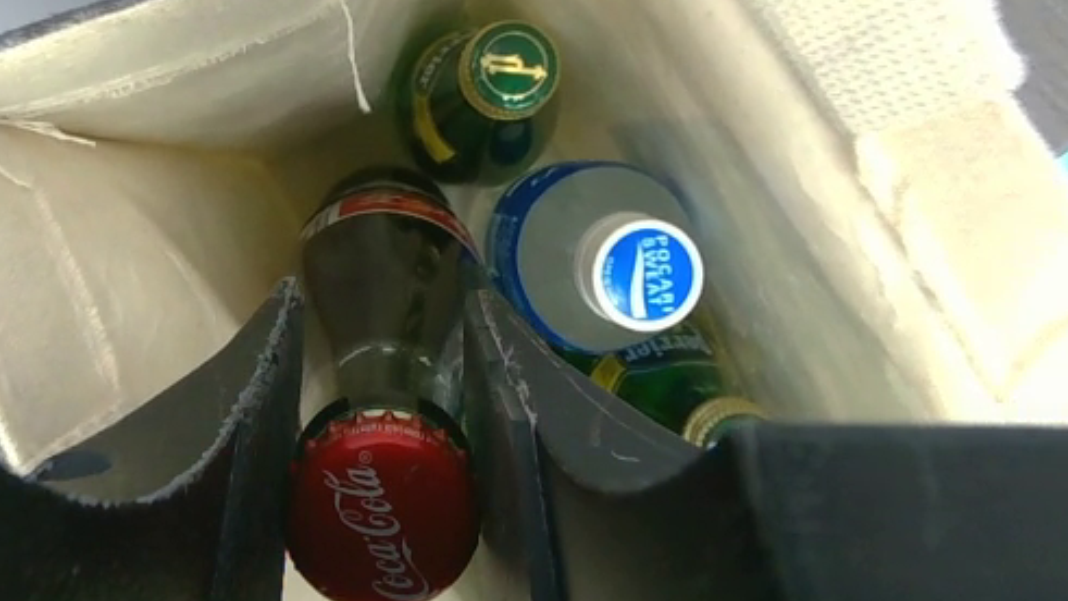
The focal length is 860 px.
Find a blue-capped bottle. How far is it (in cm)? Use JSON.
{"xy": [594, 258], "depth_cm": 22.2}
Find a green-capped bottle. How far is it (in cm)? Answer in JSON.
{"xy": [475, 96], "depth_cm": 24.5}
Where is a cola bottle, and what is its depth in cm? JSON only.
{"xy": [381, 497], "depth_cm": 11.3}
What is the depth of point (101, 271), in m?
0.16
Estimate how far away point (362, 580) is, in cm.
11.4
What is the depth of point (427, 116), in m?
0.31
